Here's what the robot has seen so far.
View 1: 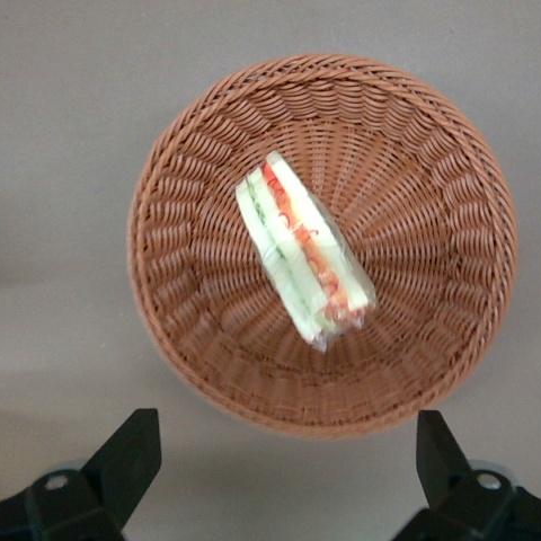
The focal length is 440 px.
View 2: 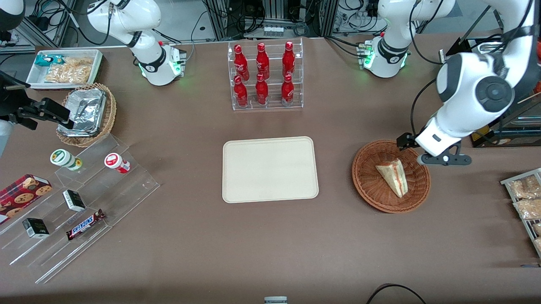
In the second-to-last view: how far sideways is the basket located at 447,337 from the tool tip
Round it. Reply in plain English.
11 cm to the right or so.
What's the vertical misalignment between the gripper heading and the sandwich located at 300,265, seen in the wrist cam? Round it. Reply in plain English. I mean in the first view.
Just 4 cm up.
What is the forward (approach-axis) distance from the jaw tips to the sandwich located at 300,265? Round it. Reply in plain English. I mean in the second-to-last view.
About 12 cm along the axis.
